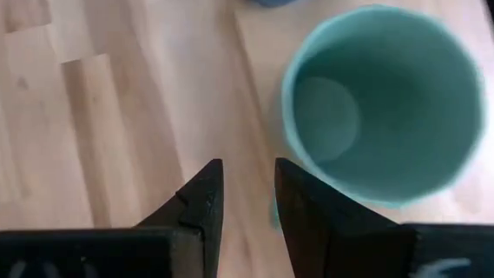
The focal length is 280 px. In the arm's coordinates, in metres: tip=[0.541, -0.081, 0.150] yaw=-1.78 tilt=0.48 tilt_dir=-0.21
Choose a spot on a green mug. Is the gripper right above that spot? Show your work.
Green mug: at (382, 103)
Where the gripper would land: (237, 162)
Gap right in the image ≈ 0.101 m
Gap up in the image ≈ 0.042 m
Image right, in the arm's axes = (cos(yaw), sin(yaw)) = (cos(-1.78), sin(-1.78)) = (-0.208, -0.978)
Image up, in the arm's axes = (-sin(yaw), cos(yaw)) = (0.978, -0.208)
Move = gap right * image right + gap up * image up = 0.101 * (-0.208, -0.978) + 0.042 * (0.978, -0.208) = (0.020, -0.108) m
New position = tip + move = (0.541, -0.081) + (0.020, -0.108) = (0.561, -0.189) m
Length of the move = sqrt(0.020^2 + (-0.108)^2) = 0.110 m
Lined up (within 0.02 m)? 0.110 >= 0.02, so no
